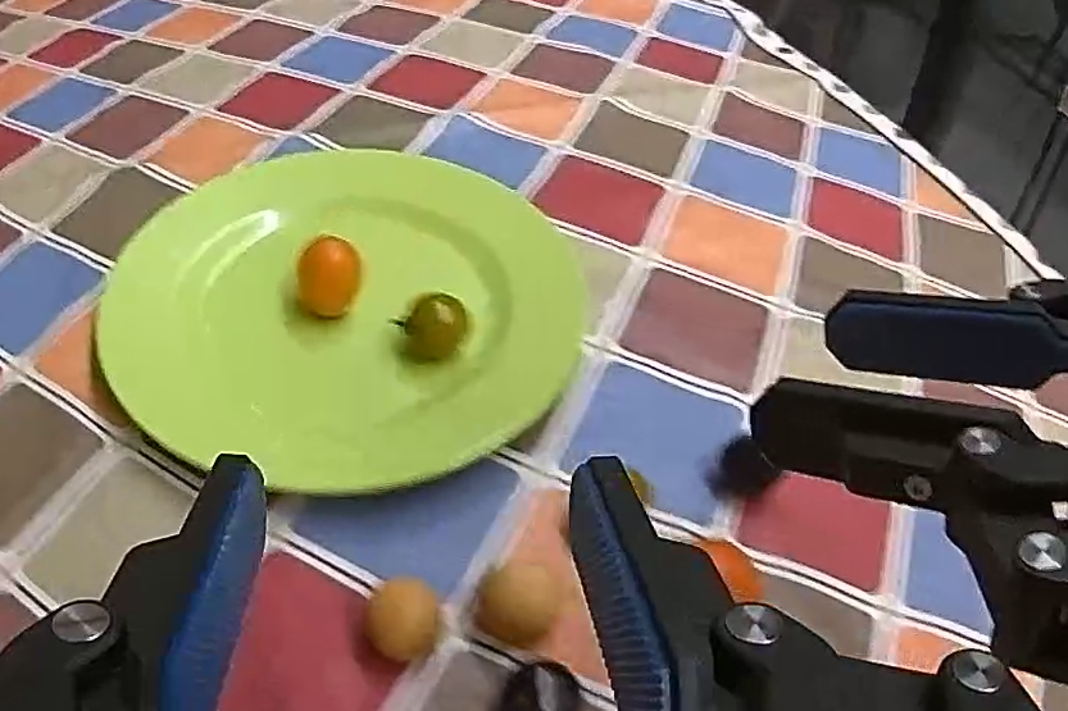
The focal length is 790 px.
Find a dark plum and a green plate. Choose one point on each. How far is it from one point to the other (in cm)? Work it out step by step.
Dark plum: pixel (536, 702), depth ≈ 21.1 cm
Green plate: pixel (222, 352), depth ≈ 34.2 cm
Gap in the image plane ≈ 15.4 cm
Depth gap = 34.2 − 21.1 = 13.1 cm
Distance = √(gap in the image plane² + depth gap²) = √(15.4² + 13.1²) = 20.2 cm
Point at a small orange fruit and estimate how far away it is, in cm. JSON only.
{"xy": [327, 276], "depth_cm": 35.0}
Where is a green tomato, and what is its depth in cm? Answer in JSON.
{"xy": [433, 327], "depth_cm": 32.8}
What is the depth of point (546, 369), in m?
0.318
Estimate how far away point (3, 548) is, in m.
0.265
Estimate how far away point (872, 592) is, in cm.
25.0
